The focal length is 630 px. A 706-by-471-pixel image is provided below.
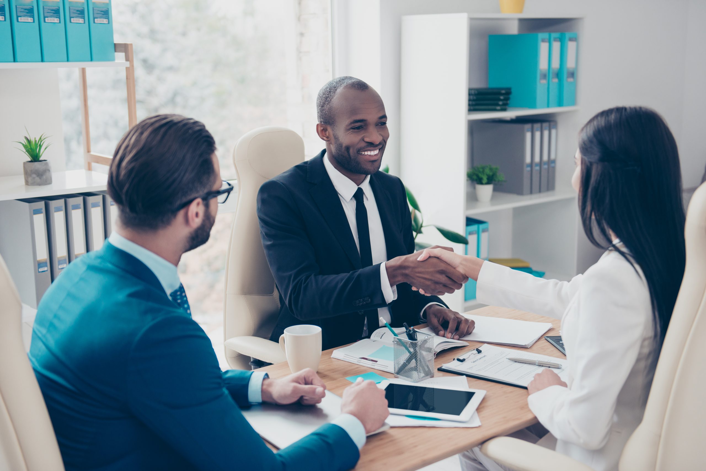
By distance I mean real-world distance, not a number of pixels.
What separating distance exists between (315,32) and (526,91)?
1.13 metres

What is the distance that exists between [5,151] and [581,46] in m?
2.69

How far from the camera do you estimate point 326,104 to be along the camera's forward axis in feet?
6.77

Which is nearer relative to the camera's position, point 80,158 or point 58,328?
point 58,328

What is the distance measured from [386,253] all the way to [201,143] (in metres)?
1.07

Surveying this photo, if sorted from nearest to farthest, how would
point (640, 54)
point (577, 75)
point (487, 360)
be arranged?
1. point (487, 360)
2. point (577, 75)
3. point (640, 54)

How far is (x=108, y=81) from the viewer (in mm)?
2861

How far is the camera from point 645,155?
114cm

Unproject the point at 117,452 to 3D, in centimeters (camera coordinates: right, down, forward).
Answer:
(-36, 33, 96)

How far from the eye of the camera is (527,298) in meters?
1.56

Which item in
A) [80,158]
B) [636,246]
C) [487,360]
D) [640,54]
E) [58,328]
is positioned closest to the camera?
[58,328]

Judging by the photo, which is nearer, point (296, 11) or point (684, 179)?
point (296, 11)

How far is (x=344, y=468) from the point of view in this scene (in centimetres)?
106

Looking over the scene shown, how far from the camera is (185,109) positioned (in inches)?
121

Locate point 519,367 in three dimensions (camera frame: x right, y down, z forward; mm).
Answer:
(385, 307, 1456)

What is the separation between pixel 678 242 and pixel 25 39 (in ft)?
6.66

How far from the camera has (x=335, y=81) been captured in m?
2.07

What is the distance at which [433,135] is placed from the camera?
306cm

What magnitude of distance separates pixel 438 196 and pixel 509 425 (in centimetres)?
196

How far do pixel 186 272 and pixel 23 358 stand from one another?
2597 millimetres

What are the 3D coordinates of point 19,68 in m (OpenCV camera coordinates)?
(-1.22, -0.61, 2.30)

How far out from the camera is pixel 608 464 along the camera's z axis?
118cm
